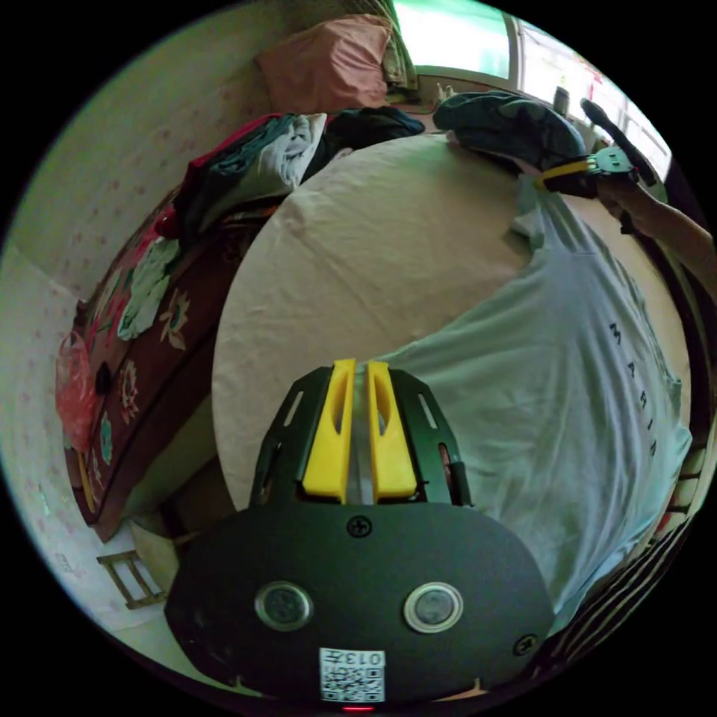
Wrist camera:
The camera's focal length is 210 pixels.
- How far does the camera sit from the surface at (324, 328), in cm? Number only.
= 19
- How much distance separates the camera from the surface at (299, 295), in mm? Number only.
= 203
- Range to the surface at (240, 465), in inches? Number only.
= 7
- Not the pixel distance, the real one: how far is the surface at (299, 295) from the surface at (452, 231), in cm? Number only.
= 18
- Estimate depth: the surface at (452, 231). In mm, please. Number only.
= 196
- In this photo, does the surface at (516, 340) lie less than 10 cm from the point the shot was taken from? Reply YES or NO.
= NO.
